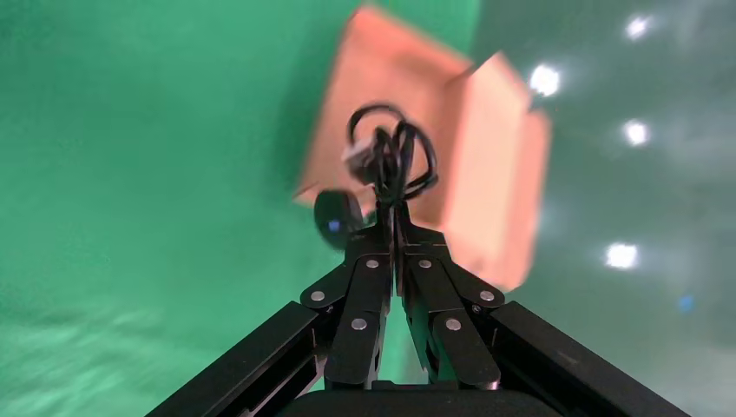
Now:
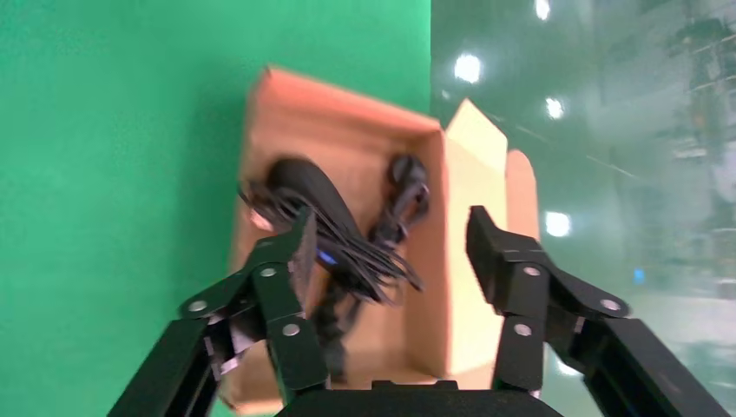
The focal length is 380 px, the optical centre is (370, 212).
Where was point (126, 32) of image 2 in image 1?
out of view
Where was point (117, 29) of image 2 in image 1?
out of view
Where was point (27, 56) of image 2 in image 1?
out of view
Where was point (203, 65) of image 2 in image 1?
out of view
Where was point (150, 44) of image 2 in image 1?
out of view
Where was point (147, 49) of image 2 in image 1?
out of view
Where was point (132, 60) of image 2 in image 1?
out of view
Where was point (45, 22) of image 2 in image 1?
out of view
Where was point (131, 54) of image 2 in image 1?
out of view
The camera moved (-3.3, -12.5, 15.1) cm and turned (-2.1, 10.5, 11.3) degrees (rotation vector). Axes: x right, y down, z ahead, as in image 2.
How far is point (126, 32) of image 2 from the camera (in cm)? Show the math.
In image 1: out of view, so can't triangulate
Depth by eye ~ 26.6 cm
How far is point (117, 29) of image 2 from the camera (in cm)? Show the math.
In image 1: out of view, so can't triangulate
Depth by eye ~ 26.3 cm
